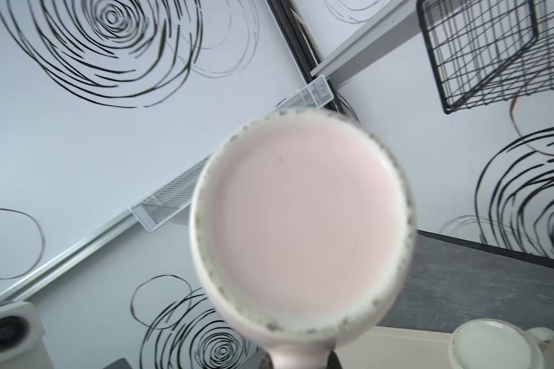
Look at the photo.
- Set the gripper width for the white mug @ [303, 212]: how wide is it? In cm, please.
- Best guess: 5.0 centimetres.
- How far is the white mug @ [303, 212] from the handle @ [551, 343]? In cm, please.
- About 36.1 centimetres.
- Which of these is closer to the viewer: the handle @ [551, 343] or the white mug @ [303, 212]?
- It's the white mug.
